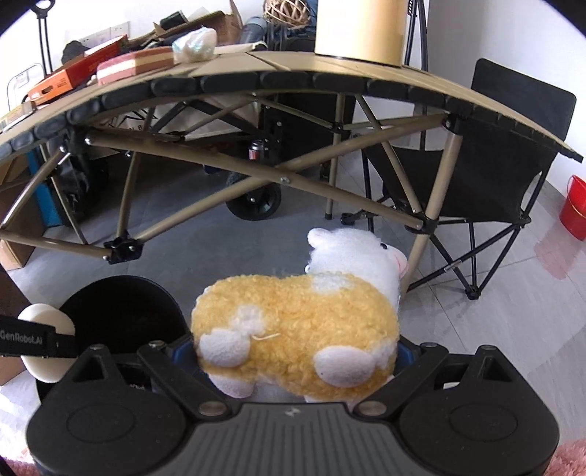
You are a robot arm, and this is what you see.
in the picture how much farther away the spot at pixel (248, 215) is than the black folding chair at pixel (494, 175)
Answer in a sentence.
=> Along the optical axis, the spot at pixel (248, 215) is offset behind the black folding chair at pixel (494, 175) by 0.321m.
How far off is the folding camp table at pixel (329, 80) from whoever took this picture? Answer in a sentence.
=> The camera sees the folding camp table at pixel (329, 80) at a depth of 0.126m.
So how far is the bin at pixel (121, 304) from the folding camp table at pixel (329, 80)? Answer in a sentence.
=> Taking depth into account, the bin at pixel (121, 304) and the folding camp table at pixel (329, 80) are 0.366m apart.
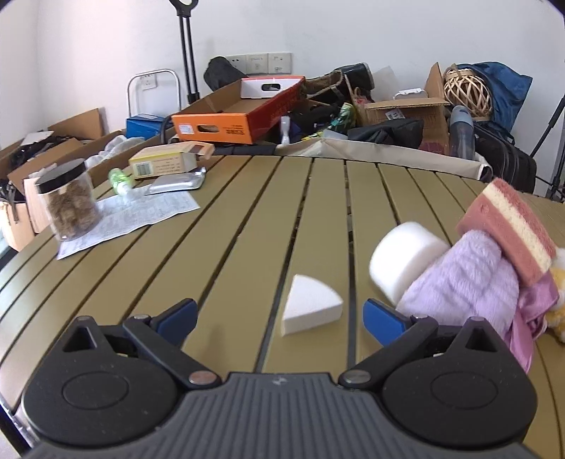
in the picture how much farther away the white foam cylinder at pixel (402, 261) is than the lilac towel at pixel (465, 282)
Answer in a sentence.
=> Along the optical axis, the white foam cylinder at pixel (402, 261) is offset behind the lilac towel at pixel (465, 282) by 0.052m.
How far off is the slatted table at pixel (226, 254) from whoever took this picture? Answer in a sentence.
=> The camera sees the slatted table at pixel (226, 254) at a depth of 0.258m.
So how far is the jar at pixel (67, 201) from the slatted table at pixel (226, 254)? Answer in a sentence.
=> Taking depth into account, the jar at pixel (67, 201) and the slatted table at pixel (226, 254) are 0.242m apart.
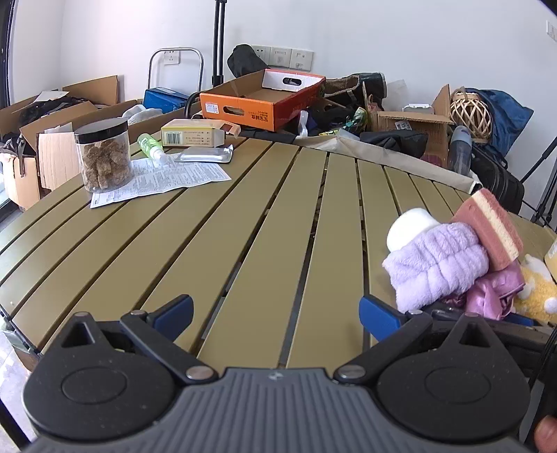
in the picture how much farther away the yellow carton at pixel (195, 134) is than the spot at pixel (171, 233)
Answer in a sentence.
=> Along the optical axis, the yellow carton at pixel (195, 134) is offset behind the spot at pixel (171, 233) by 0.192m.
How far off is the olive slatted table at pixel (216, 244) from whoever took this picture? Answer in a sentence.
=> The camera sees the olive slatted table at pixel (216, 244) at a depth of 0.256m.
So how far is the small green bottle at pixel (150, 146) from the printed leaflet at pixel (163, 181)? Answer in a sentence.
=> Taking depth into account, the small green bottle at pixel (150, 146) and the printed leaflet at pixel (163, 181) are 0.111m apart.
